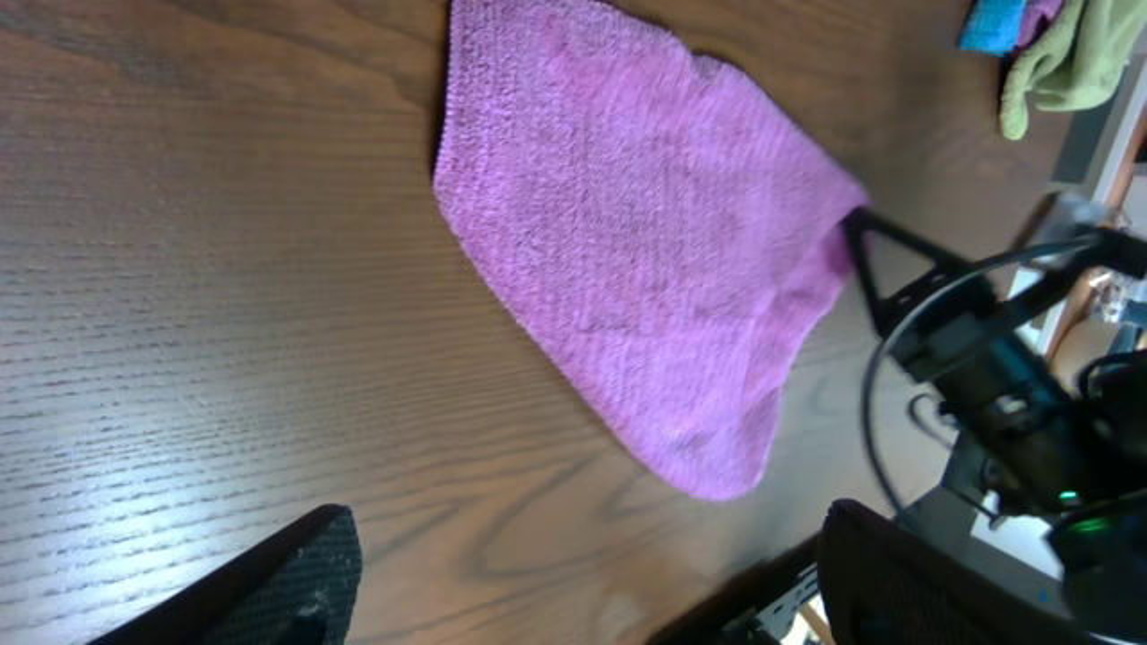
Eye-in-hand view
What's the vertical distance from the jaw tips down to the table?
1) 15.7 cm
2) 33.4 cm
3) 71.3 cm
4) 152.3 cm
1) 15.7 cm
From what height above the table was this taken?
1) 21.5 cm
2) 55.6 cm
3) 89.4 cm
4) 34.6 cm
1) 21.5 cm
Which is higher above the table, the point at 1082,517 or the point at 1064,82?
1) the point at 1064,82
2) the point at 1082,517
2) the point at 1082,517
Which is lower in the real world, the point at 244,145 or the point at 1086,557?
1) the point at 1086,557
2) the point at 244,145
2) the point at 244,145
